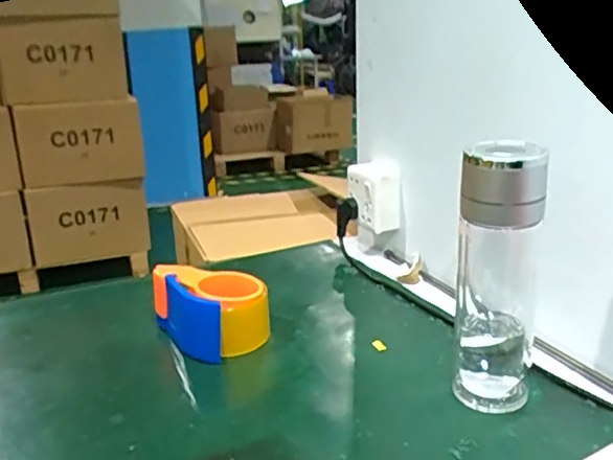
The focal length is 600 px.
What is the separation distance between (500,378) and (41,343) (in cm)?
52.9

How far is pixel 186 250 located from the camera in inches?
51.88

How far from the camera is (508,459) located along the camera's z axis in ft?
1.61

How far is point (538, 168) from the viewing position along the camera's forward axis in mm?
477

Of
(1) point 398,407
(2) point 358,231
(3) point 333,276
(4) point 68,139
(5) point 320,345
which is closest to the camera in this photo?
(1) point 398,407

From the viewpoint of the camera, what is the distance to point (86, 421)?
56.3cm

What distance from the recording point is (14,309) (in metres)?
0.79

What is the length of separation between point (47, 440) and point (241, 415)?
6.89 inches

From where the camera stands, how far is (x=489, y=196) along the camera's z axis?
492 mm

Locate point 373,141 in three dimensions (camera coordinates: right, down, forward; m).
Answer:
(0.106, -0.139, 0.946)

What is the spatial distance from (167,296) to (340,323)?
21.0 centimetres

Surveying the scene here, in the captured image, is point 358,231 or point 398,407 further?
point 358,231

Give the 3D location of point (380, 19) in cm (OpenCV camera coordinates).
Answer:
(10.9, -31.1, 88.6)

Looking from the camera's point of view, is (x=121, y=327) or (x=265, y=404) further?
(x=121, y=327)

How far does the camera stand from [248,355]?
26.43 inches

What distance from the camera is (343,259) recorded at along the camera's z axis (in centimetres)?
90.6

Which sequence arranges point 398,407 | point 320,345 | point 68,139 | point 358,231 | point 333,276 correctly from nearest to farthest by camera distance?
point 398,407
point 320,345
point 333,276
point 358,231
point 68,139

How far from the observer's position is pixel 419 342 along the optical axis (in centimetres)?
67.6

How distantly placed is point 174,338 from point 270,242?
0.42 metres

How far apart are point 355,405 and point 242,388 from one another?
0.406 ft

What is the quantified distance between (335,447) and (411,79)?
60.2 centimetres

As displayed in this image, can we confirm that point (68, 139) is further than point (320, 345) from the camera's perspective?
Yes

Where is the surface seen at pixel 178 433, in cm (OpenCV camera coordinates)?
(-11.6, 18.5, 54.4)
